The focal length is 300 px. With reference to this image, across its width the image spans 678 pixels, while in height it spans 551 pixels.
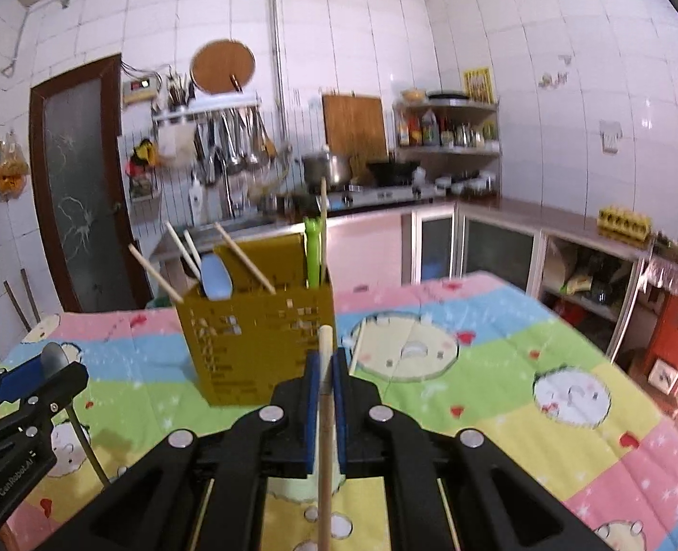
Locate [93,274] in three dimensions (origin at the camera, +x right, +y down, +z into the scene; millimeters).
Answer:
(-1436, -13, 1291)

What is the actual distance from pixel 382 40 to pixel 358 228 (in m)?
1.518

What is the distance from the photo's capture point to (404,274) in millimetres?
1578

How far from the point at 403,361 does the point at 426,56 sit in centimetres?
245.2

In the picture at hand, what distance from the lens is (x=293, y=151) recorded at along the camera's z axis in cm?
160.2

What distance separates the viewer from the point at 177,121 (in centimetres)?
119.9

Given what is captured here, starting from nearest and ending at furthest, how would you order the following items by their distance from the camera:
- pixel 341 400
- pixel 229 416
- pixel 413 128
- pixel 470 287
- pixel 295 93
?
pixel 341 400 → pixel 229 416 → pixel 470 287 → pixel 295 93 → pixel 413 128

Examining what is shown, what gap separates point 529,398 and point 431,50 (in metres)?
2.578

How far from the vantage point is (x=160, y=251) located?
100.5 centimetres

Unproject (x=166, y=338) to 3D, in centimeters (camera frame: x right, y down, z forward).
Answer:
(-27.3, 10.1, 40.4)

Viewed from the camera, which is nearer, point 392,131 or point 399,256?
point 399,256

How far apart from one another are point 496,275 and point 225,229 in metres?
1.383

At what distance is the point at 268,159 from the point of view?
4.940 feet

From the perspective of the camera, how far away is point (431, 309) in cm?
44.0

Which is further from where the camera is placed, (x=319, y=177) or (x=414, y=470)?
(x=319, y=177)

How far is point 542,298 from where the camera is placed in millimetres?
1221

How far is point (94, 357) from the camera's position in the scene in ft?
1.144
